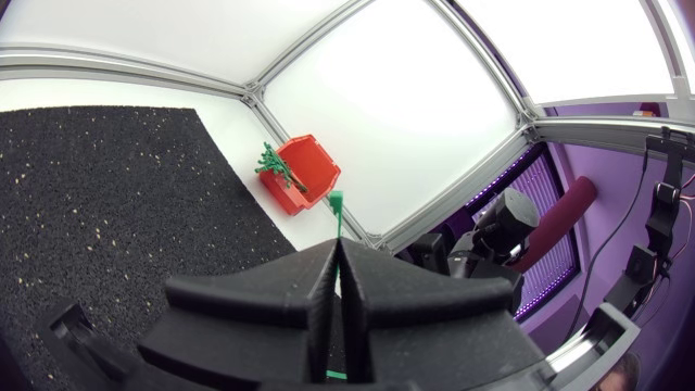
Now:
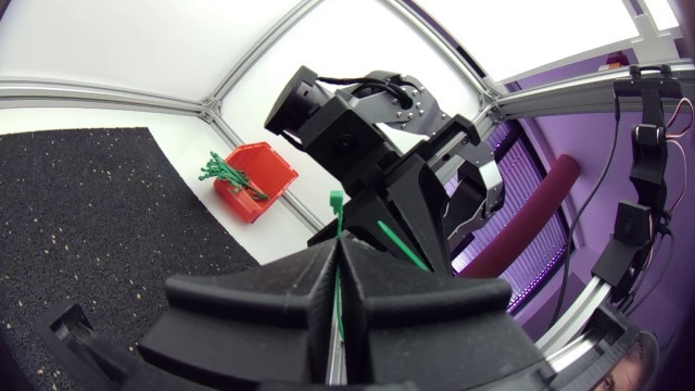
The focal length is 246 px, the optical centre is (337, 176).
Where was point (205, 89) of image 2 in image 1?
[250, 73]
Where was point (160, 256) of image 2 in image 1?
[214, 251]
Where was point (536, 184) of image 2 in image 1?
[553, 201]
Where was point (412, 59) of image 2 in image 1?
[457, 70]
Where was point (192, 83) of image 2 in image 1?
[239, 66]
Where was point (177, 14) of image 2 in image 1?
out of view
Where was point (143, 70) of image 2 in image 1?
[192, 48]
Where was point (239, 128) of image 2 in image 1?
[281, 116]
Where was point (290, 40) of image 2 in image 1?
[341, 34]
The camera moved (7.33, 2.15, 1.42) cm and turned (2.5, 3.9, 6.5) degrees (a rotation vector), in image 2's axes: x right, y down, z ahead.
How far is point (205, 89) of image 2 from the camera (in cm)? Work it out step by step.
In image 1: (250, 73)
Lens distortion: too large to triangulate
Depth by eye ≈ 72.5 cm
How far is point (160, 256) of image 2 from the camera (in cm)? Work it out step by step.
In image 1: (214, 251)
Lens distortion: too large to triangulate
Depth by eye ≈ 26.7 cm
